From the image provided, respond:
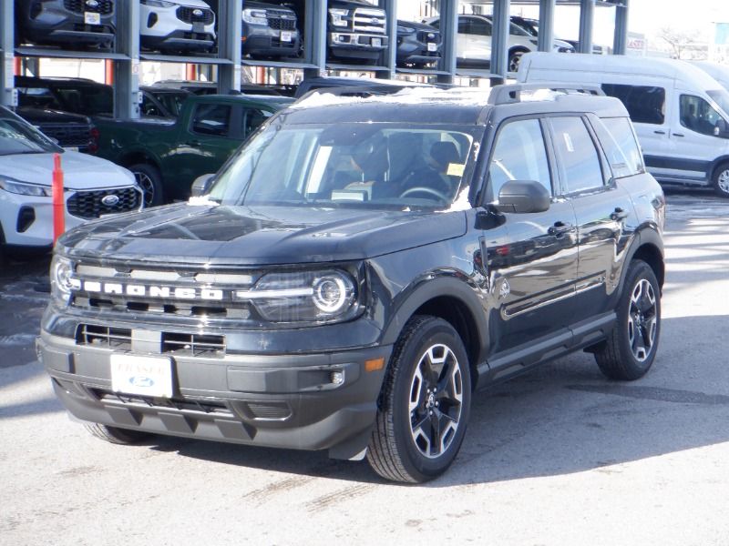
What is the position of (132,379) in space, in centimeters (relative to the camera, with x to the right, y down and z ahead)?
(-98, 45, 464)

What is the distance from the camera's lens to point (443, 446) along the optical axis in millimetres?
5078

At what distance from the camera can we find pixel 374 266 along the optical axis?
15.2 ft

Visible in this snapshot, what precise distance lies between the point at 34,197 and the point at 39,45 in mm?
7138

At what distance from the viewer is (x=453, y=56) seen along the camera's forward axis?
2630 cm

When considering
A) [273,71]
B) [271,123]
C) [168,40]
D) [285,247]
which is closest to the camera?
[285,247]

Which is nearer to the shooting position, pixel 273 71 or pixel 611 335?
pixel 611 335

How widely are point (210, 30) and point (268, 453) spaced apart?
46.6ft

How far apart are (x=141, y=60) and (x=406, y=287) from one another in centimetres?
1451

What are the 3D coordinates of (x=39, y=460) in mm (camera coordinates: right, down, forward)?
(-1579, 914, 5363)

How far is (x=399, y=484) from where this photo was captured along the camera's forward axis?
196 inches

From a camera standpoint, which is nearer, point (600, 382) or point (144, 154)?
point (600, 382)

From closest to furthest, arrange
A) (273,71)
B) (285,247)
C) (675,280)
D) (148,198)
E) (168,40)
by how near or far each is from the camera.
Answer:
(285,247) < (675,280) < (148,198) < (168,40) < (273,71)

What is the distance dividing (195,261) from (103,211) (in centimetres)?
711

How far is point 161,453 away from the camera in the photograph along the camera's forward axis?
5.48 metres

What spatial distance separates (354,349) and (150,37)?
576 inches

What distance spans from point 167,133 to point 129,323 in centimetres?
1066

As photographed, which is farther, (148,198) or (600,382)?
(148,198)

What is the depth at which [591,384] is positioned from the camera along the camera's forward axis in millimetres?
7043

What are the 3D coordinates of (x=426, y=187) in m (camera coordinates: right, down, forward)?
(0.31, -0.43, 5.52)

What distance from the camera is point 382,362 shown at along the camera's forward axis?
15.1 feet

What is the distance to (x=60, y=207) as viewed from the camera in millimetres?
10070

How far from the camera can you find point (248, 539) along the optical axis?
14.2 ft
